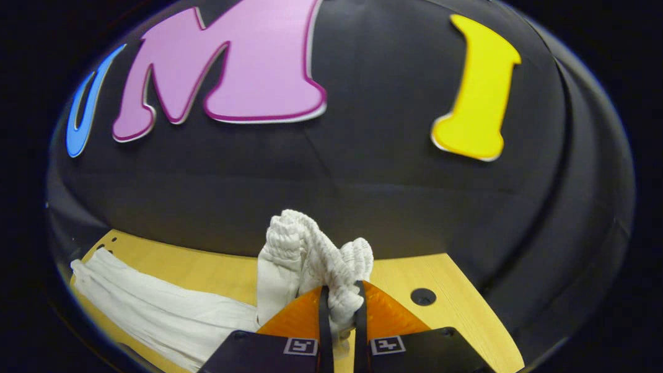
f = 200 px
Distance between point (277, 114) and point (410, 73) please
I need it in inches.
~7.2 in.

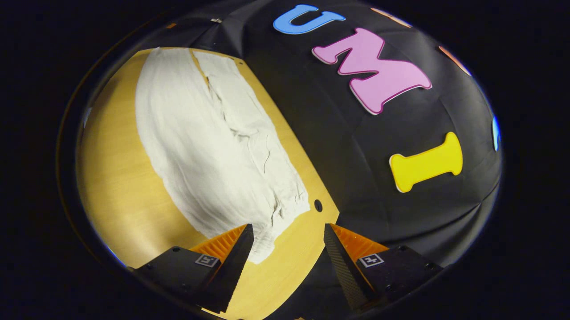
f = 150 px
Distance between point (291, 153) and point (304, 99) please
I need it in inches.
~9.7 in.

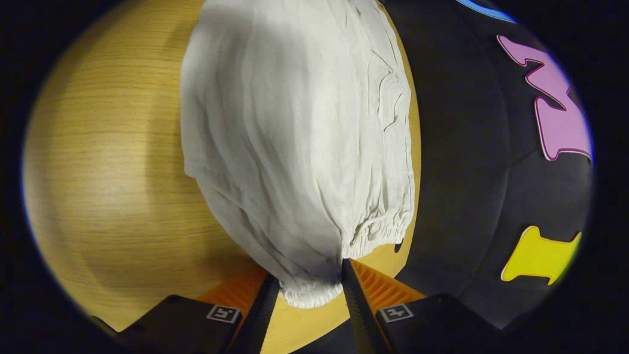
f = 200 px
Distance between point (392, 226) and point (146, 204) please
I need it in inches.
~11.3 in.

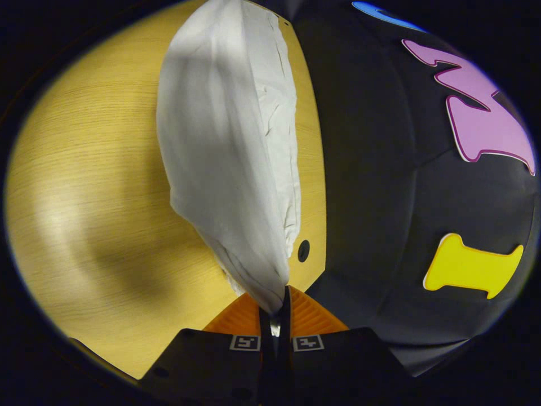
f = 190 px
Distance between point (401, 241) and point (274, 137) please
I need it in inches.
~14.1 in.

